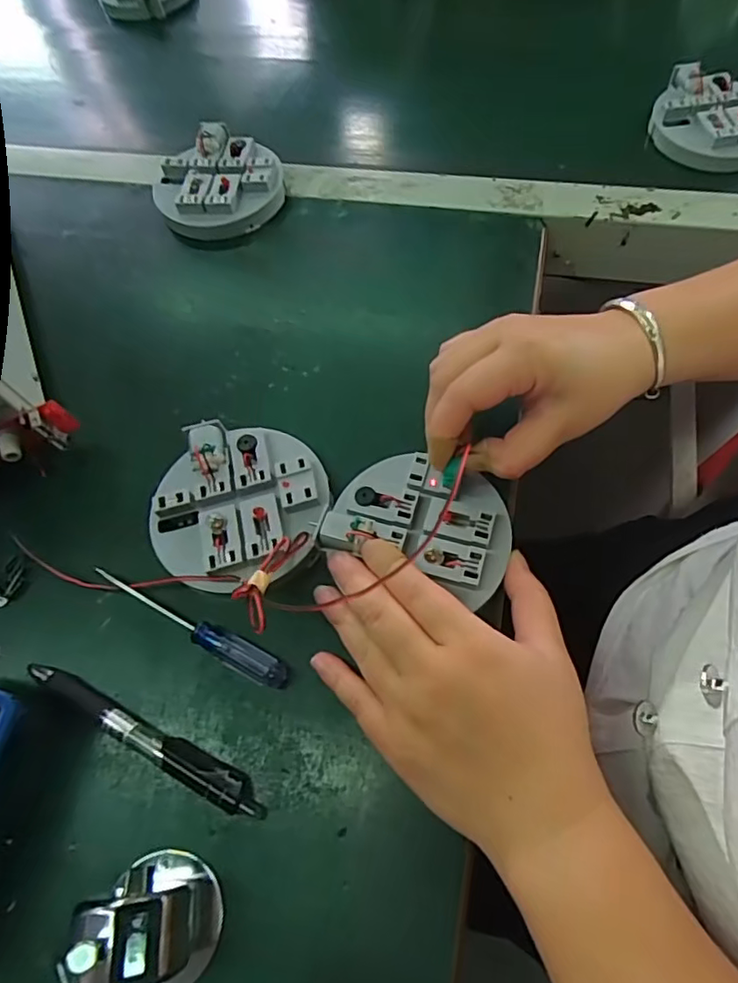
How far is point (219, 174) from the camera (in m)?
0.449
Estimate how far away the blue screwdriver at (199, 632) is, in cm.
31.8
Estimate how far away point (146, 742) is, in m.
0.287
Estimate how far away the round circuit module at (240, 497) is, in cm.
34.2
